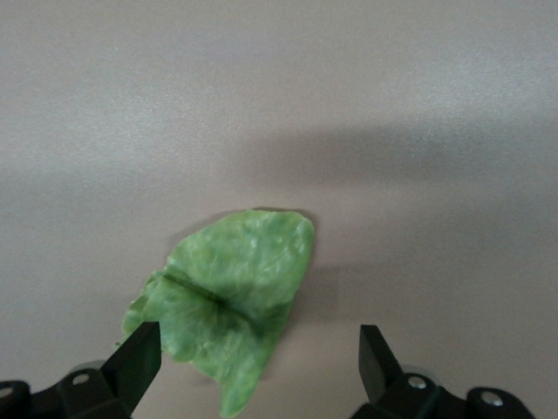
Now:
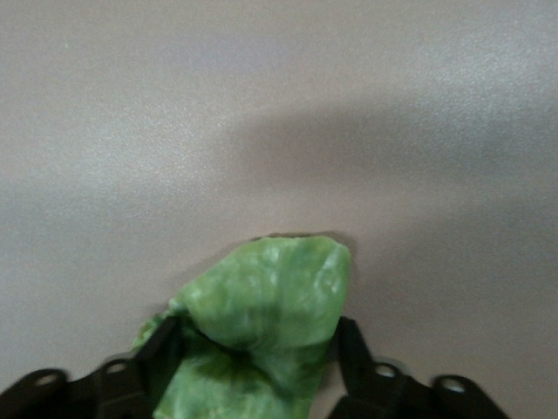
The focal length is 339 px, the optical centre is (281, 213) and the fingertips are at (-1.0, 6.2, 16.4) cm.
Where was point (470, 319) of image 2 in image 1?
[404, 287]
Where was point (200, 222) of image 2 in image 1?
[207, 195]
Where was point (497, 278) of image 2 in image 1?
[425, 257]
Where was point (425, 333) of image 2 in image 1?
[369, 295]
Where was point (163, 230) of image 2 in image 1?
[177, 199]
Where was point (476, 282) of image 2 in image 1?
[410, 259]
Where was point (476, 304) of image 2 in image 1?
[409, 275]
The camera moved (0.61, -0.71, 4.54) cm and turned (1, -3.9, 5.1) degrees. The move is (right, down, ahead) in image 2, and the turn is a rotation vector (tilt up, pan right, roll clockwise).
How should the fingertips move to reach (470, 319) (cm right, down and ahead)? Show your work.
Same point in image 1: (404, 287)
Lens distortion: small
Corrected for the turn = (404, 287) rotated by (-1, 3.9, -5.1) degrees = (438, 283)
Parallax in y = 283 - 319 = -36 px
Pixels from centre = 283 - 213 = 70 px
Depth = (focal length × move down - pixels from centre × move ahead) / parallax = (339 × (-0.71) - 70 × 4.54) / (-36) = (-240.69 - 317.8) / (-36) = -558.49 / (-36) = 15.5 cm
Right of the camera = (x - centre x) × depth / focal length = (470 - 281) × 15.5 / 339 = 8.6 cm
Down from the camera = (y - centre y) × depth / focal length = (319 - 213) × 15.5 / 339 = 4.8 cm
Offset = (right, down, depth) - fingertips = (8.6, 4.8, 15.5) - (-1.0, 6.2, 16.4) = (9.6, -1.4, -0.9) cm
Would the fingertips close on that exact spot? no
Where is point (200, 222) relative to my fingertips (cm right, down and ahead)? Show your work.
Same point in image 1: (207, 195)
Lens distortion: small
Corrected for the turn = (207, 195) rotated by (-1, 3.9, -5.1) degrees = (230, 207)
Parallax in x = 230 - 200 = 30 px
Pixels from centre = 230 - 281 = -51 px
Depth = (focal length × move right - pixels from centre × move ahead) / parallax = (339 × 0.61 - (-51) × 4.54) / 30 = (206.79 - (-231.54)) / 30 = 438.33 / 30 = 14.6 cm
Right of the camera = (x - centre x) × depth / focal length = (200 - 281) × 14.6 / 339 = -3.5 cm
Down from the camera = (y - centre y) × depth / focal length = (222 - 213) × 14.6 / 339 = 0.4 cm
Offset = (right, down, depth) - fingertips = (-3.5, 0.4, 14.6) - (-1.0, 6.2, 16.4) = (-2.5, -5.8, -1.8) cm
Would the fingertips close on that exact spot? no
